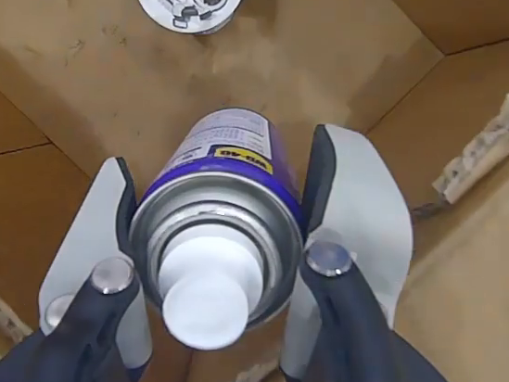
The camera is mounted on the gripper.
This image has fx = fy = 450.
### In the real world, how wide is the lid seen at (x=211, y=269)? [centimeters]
2.0 centimeters.

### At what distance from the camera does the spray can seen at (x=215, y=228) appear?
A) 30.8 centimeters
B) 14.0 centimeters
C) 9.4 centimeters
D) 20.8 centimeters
C

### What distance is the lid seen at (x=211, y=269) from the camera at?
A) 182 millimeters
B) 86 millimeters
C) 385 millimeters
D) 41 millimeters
B

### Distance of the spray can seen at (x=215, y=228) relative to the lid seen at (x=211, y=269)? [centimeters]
1.0 centimeters.

